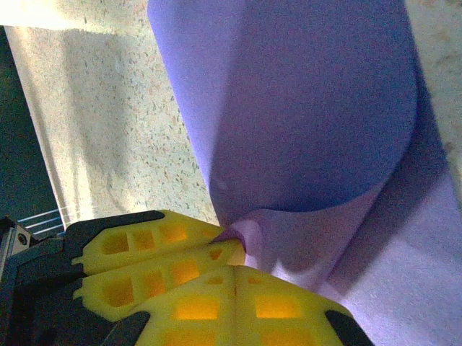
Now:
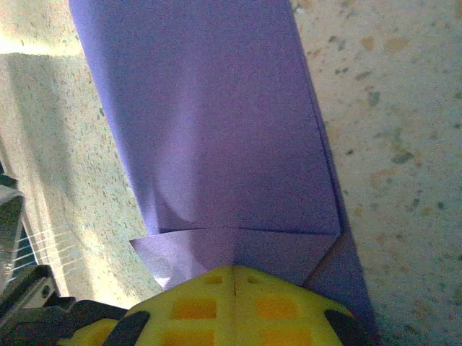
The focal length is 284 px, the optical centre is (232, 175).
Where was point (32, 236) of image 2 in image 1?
[64, 207]
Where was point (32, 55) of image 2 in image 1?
[95, 33]
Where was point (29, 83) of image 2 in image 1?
[87, 61]
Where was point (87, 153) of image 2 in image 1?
[151, 133]
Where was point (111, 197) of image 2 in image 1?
[174, 178]
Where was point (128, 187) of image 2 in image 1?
[198, 169]
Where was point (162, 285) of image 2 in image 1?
hidden
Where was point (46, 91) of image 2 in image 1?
[107, 69]
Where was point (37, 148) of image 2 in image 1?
[86, 124]
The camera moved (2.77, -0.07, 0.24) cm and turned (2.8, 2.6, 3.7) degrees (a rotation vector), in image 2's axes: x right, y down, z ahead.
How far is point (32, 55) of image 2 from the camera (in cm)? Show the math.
Same point in image 1: (95, 33)
Lens distortion: small
Corrected for the turn = (95, 33) rotated by (-2.8, -2.6, -3.7) degrees = (74, 56)
Parallax in x = 74 - 32 = 42 px
Pixels from centre = 74 - 232 = -158 px
Depth = (focal length * move right - pixels from centre * move ahead) / parallax = (284 * 2.77 - (-158) * 0.24) / 42 = (786.68 - (-37.92)) / 42 = 824.6 / 42 = 19.6 cm
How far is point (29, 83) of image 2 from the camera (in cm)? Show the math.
Same point in image 1: (87, 61)
Lens distortion: small
Corrected for the turn = (87, 61) rotated by (-2.8, -2.6, -3.7) degrees = (66, 84)
Parallax in x = 66 - 29 = 37 px
Pixels from centre = 66 - 232 = -166 px
Depth = (focal length * move right - pixels from centre * move ahead) / parallax = (284 * 2.77 - (-166) * 0.24) / 37 = (786.68 - (-39.84)) / 37 = 826.52 / 37 = 22.3 cm
